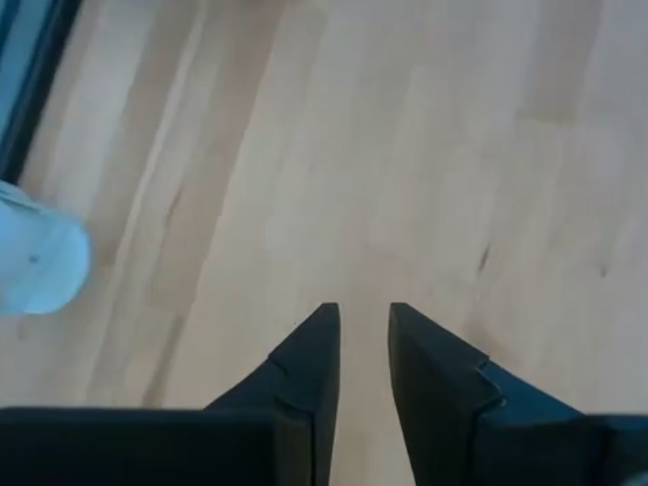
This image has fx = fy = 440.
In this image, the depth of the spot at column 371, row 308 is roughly 36.9 cm.
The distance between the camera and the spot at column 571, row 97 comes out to 36.2 cm.
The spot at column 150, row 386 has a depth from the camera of 39.8 cm.
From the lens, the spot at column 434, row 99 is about 38.6 cm away.
